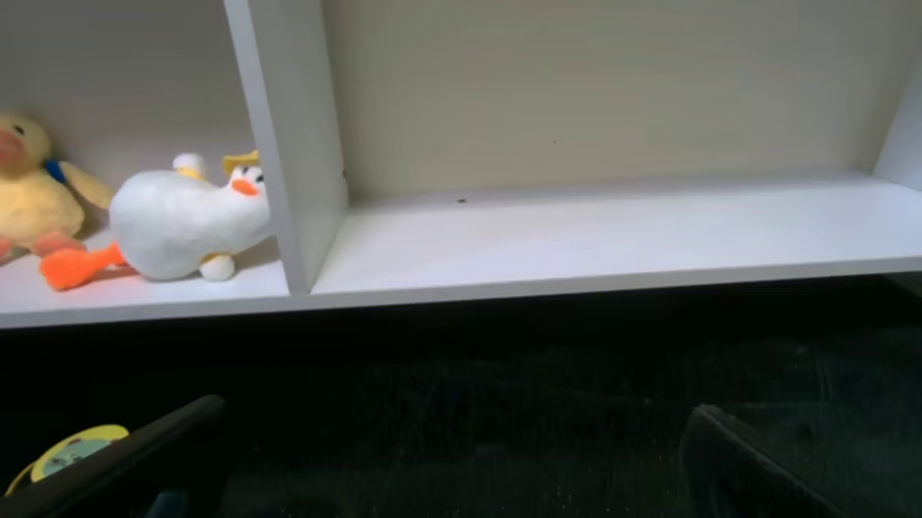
Q1. Seen in the photo, is the yellow plush duck at (39,207) positioned left or right of the white plush duck at (188,223)?
A1. left

Q2. Would a 40 cm forward shift leave the gripper's fingertips short of the white plush duck at (188,223)?
A2. no

